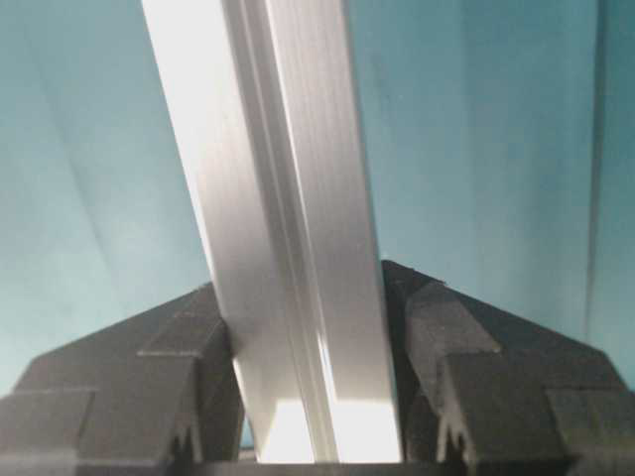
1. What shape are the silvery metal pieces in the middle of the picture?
They are long, straight, flat bars.
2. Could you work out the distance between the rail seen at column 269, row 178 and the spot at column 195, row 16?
0.027 m
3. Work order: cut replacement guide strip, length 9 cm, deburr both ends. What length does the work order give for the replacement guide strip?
9 cm
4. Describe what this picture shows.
Two silvery metal bars run side by side down to dark, blocky gripper parts at the bottom, in front of a pale teal background.
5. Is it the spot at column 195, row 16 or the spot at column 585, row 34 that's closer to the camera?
the spot at column 195, row 16
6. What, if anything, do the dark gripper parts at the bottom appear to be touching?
They appear to be against the lower ends of the silvery metal bars.
